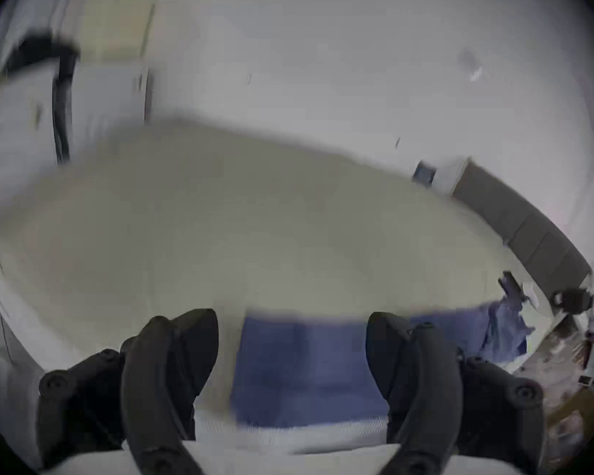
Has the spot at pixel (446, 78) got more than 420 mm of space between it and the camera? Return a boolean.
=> True
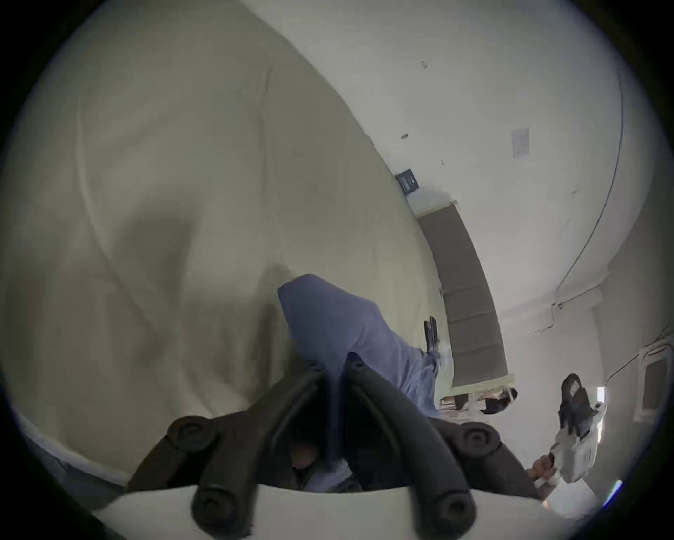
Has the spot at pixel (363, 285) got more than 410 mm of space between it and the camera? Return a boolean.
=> False
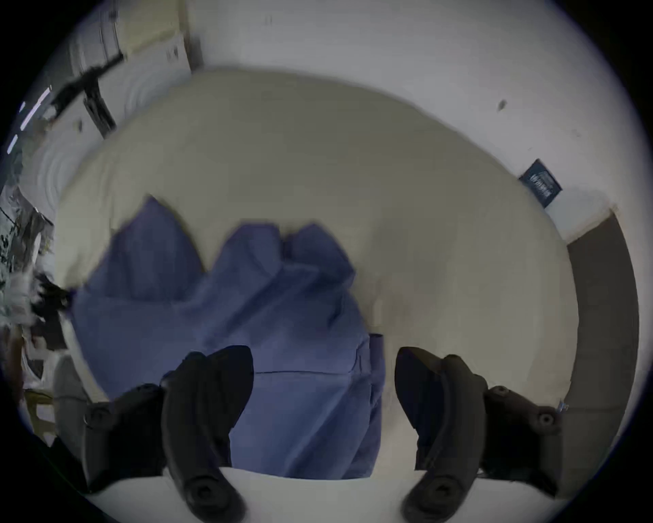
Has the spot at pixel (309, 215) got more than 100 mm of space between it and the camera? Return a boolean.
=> True
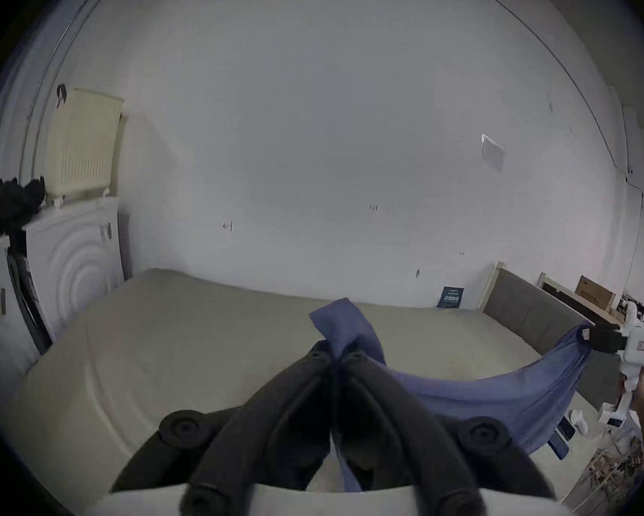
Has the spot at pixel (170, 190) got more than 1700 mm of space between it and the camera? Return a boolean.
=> False
